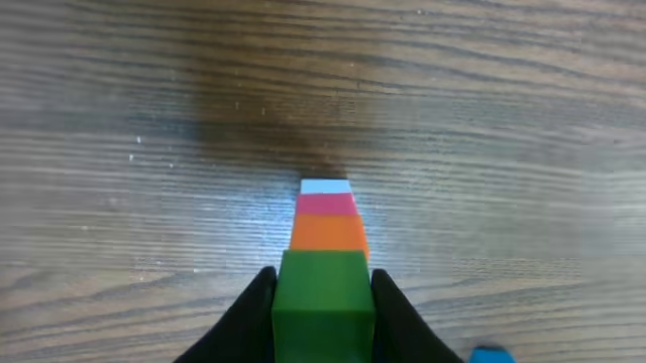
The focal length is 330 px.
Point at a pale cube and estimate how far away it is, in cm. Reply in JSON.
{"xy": [325, 187], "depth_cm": 16.9}
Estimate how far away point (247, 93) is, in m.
0.163
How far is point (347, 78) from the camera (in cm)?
16.3
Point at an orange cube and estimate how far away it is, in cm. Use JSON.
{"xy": [330, 234], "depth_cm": 11.8}
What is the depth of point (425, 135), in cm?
17.4
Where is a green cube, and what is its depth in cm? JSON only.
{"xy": [323, 293], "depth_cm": 8.7}
